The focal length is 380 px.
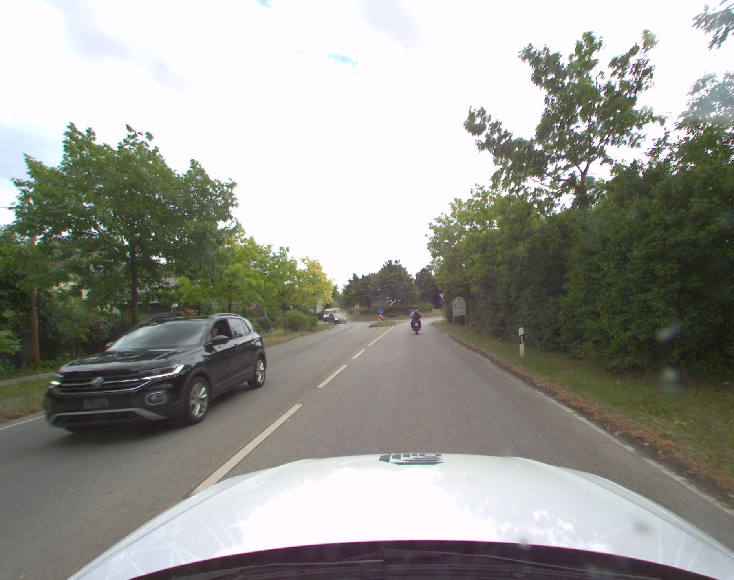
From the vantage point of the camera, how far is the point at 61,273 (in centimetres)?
1254

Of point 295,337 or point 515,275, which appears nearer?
point 515,275

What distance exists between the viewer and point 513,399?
6078mm

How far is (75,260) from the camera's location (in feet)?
46.0

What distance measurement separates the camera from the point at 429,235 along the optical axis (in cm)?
2270

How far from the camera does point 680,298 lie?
7264 mm

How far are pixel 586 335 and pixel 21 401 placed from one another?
453 inches

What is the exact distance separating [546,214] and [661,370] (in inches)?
226

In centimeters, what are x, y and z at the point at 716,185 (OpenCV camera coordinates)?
(604, -178, 609)

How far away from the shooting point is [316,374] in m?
9.27

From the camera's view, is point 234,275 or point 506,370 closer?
point 506,370

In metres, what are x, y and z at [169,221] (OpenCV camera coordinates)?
(-6.76, -2.29, 14.10)

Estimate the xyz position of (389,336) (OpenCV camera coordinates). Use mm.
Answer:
(1418, 2783, 22869)

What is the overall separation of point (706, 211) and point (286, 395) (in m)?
7.95

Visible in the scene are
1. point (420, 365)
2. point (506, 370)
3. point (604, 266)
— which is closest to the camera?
point (604, 266)

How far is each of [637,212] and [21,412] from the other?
1186 cm

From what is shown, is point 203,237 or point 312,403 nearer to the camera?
point 312,403

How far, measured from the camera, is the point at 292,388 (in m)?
7.68

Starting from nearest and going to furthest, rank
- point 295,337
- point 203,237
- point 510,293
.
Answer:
point 203,237, point 510,293, point 295,337

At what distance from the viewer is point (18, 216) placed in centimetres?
1203

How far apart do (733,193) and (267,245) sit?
20707 millimetres

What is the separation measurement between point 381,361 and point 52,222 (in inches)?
369

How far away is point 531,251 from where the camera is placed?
12.1 meters
